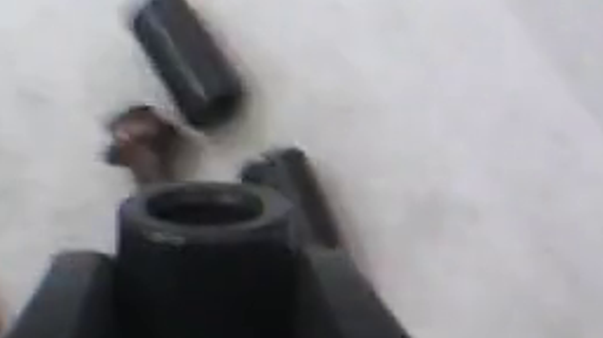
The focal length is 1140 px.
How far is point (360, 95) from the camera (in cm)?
24.7
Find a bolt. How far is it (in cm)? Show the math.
Pixel: (144, 137)
Edge pixels: (112, 142), (180, 148)
Apparent span = √((180 − 112)² + (148 − 142)²) = 68 px
Physical span ≈ 1.5 cm
Depth = focal length × physical span / apparent span = 1140 × 1.5 / 68 = 25.1 cm
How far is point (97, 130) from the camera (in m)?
0.265
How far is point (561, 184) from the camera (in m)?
0.232
